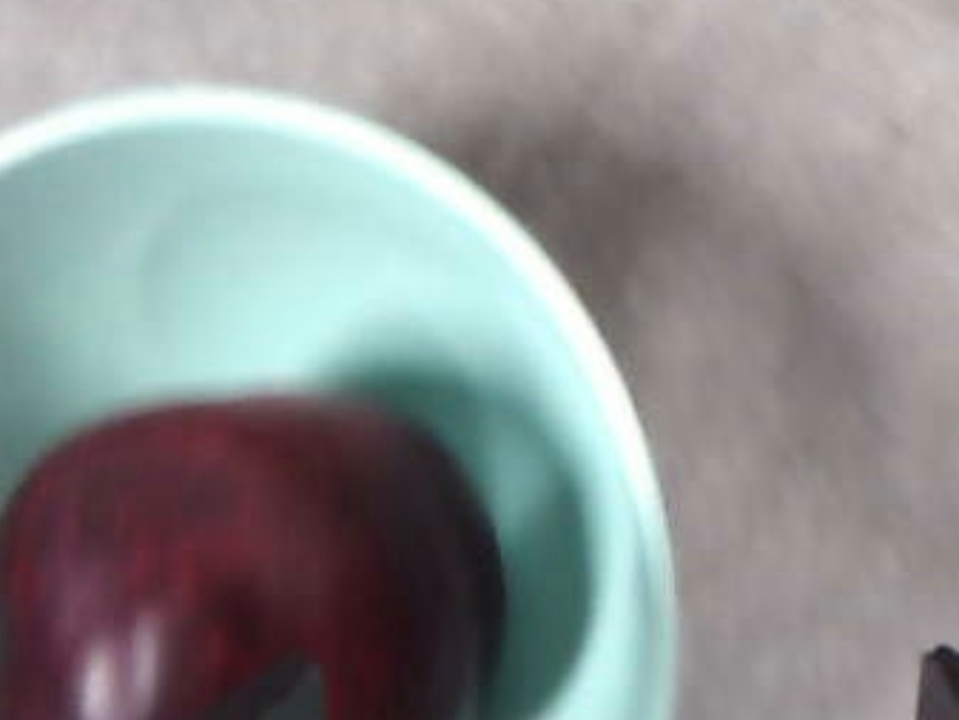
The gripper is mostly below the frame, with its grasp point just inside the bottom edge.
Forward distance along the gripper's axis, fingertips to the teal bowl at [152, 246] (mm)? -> It's 72 mm.
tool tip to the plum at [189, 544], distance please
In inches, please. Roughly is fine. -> About 2 in straight-line.
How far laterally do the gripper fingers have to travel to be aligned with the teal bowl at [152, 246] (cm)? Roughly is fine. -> Roughly 7 cm left for the teal bowl at [152, 246].
